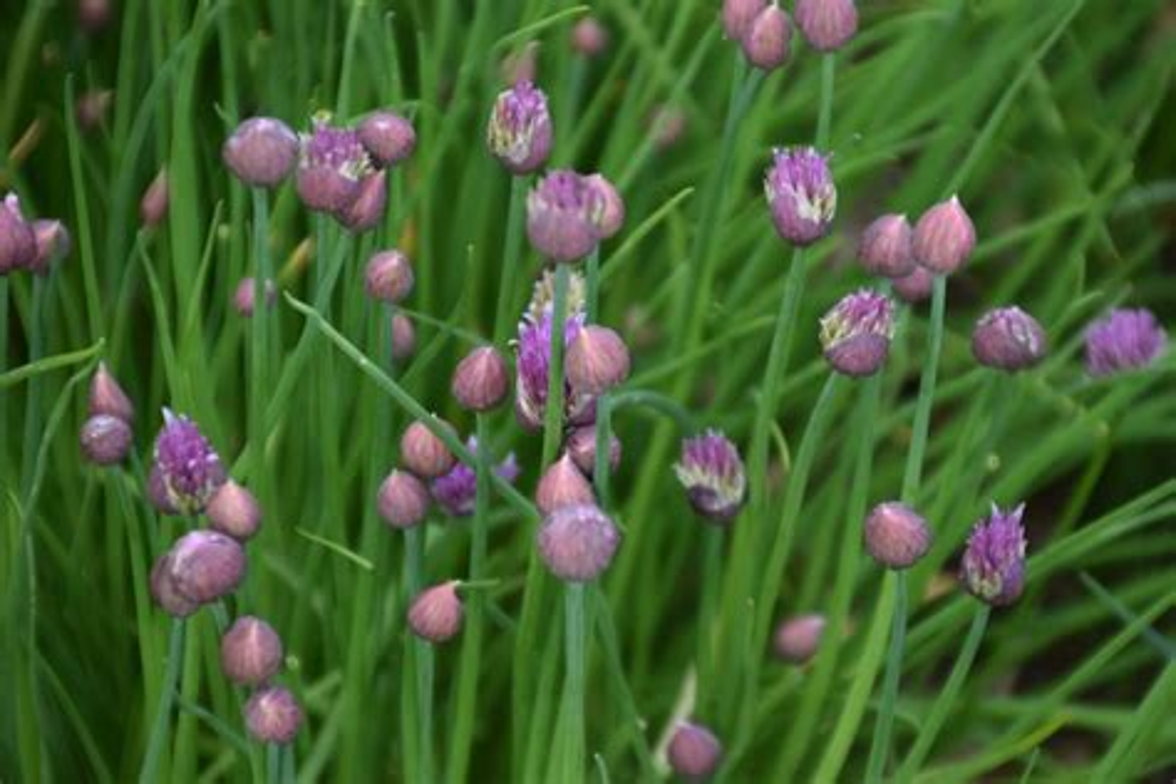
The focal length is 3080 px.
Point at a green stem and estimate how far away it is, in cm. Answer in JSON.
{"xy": [509, 259], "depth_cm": 70.7}
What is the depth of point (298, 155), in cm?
67.6
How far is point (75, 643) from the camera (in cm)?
76.2
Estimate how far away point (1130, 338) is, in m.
0.793
